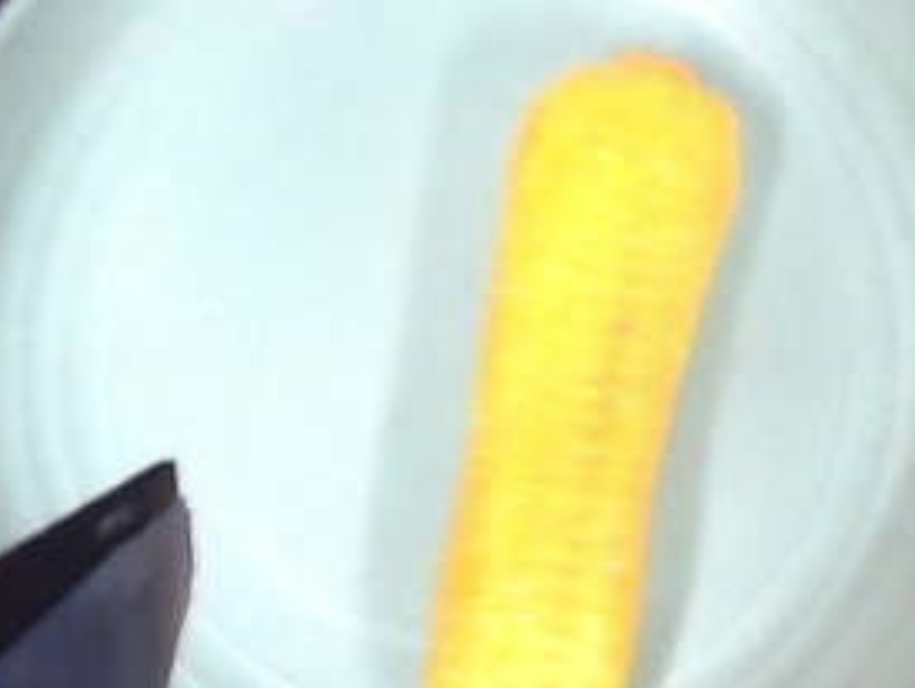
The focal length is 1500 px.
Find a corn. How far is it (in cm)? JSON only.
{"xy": [622, 182], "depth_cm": 24.6}
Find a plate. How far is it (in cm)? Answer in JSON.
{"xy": [198, 212], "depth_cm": 28.3}
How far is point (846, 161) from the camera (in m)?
0.28
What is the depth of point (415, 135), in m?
0.29
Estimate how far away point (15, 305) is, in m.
0.27
